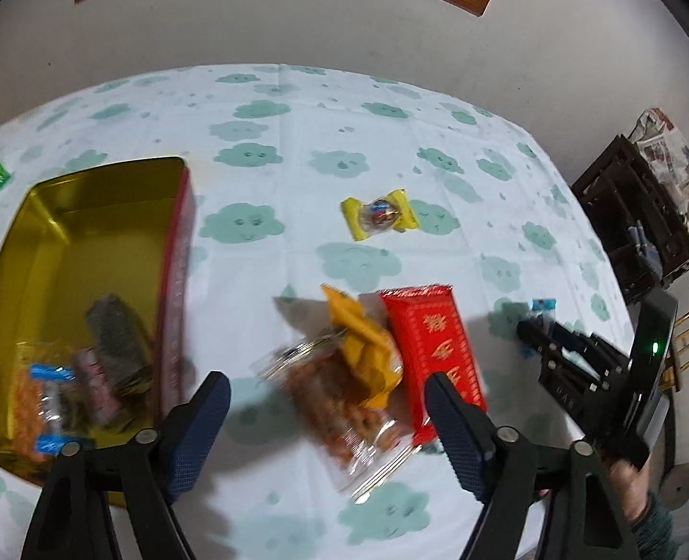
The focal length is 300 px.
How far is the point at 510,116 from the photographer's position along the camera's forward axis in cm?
119.8

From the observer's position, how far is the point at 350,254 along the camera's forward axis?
24.0 cm

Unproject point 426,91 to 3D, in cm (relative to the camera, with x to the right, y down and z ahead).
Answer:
(16.5, -37.3, 48.0)

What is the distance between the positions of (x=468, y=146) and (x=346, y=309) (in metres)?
0.38

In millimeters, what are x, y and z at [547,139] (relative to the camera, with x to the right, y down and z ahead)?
(1234, -863, 1326)

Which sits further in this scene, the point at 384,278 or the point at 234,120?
the point at 234,120

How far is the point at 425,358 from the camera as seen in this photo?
7.09 inches

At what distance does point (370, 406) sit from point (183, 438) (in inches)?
4.55

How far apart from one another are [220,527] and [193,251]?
199 millimetres

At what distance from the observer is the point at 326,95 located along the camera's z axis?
369 millimetres

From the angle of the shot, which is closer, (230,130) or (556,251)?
(230,130)

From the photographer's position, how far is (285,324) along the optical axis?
0.654ft

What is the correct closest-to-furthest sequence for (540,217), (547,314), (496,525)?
(496,525) < (547,314) < (540,217)

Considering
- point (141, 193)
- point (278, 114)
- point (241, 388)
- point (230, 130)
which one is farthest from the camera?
point (278, 114)

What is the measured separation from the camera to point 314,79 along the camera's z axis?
39.4cm

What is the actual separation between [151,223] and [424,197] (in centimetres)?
26.7

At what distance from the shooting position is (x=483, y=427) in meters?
0.07

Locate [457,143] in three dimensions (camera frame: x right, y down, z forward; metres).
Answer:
(0.172, -0.208, 0.391)

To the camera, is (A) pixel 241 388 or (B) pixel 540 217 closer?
(A) pixel 241 388

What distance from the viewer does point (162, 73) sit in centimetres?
34.2

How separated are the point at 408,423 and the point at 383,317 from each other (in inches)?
3.20

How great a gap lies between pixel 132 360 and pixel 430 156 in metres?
0.38

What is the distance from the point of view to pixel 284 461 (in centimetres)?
15.5
